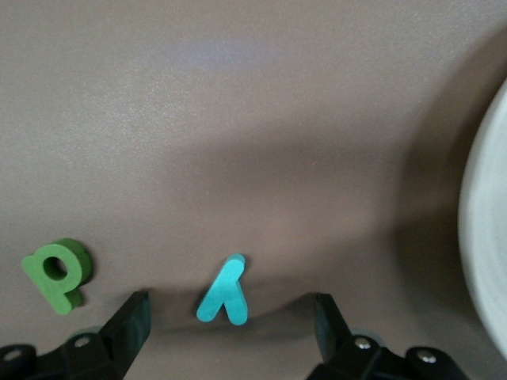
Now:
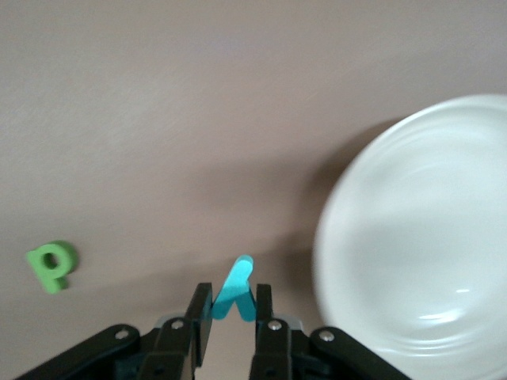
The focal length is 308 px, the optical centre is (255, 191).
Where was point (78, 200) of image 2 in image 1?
[85, 178]
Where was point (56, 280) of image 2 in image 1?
[68, 295]
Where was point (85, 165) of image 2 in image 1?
[89, 124]
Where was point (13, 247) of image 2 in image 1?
[5, 252]
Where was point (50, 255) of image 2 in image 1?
[55, 260]
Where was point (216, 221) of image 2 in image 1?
[287, 191]
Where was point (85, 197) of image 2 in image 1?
[94, 172]
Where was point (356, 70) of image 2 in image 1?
out of view
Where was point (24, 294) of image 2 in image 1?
[28, 316]
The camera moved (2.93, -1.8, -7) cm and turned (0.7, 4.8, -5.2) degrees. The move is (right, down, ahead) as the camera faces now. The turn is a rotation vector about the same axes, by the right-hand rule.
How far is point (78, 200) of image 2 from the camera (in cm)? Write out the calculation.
In image 1: (85, 178)
Lens distortion: small
Corrected for the turn = (85, 178) rotated by (-0.7, -4.8, 5.2) degrees = (52, 164)
Parallax in y = 164 - 200 = -36 px
Pixels from centre = 164 - 191 = -27 px
Depth = (focal length * move down - pixels from centre * move ahead) / parallax = (308 * (-1.8) - (-27) * (-7)) / (-36) = (-554.4 - 189) / (-36) = -743.4 / (-36) = 20.6 cm
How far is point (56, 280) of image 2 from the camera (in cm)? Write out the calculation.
In image 1: (68, 295)
Lens distortion: small
Corrected for the turn = (68, 295) rotated by (-0.7, -4.8, 5.2) degrees = (20, 286)
Parallax in x = 20 - 56 = -36 px
Pixels from centre = 20 - 255 = -235 px
Depth = (focal length * move right - pixels from centre * move ahead) / parallax = (308 * 2.93 - (-235) * (-7)) / (-36) = (902.44 - 1645) / (-36) = -742.56 / (-36) = 20.6 cm
